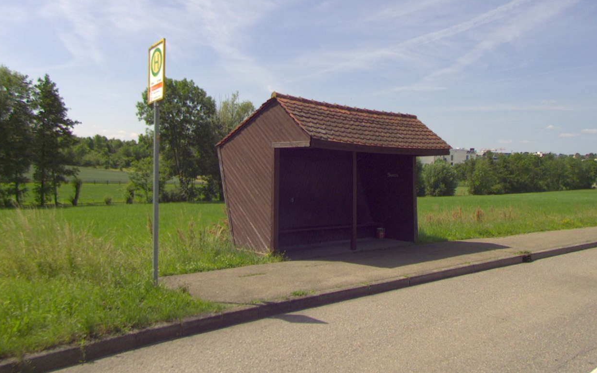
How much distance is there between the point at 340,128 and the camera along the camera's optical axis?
9381 mm

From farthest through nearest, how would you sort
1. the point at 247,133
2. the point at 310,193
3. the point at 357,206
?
the point at 357,206 > the point at 310,193 > the point at 247,133

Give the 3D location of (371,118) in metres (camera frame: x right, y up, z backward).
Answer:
(1.61, 1.46, -10.68)

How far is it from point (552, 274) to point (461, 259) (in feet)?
5.07

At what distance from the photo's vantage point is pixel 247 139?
990 cm

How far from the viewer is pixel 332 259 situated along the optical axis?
906cm

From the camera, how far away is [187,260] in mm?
8262

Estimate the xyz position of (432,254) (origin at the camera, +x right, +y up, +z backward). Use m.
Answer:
(2.74, -1.34, -9.92)

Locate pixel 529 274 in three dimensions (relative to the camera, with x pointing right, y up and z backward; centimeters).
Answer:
(408, -150, -860)

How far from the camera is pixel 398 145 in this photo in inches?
398

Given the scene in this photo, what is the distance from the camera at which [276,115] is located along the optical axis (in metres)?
9.16

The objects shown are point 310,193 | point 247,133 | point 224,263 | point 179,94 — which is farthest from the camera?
point 179,94

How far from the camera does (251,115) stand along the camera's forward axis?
973 cm

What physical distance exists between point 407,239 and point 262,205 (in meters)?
4.69

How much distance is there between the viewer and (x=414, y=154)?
12.3 metres

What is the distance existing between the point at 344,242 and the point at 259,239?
297 cm

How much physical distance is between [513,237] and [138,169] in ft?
213

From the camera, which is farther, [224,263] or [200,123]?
[200,123]

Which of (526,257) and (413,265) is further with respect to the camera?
(526,257)

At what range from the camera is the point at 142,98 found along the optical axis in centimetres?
7110

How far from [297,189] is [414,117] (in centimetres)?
345

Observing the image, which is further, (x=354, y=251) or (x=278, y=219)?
(x=354, y=251)

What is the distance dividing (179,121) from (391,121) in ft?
213
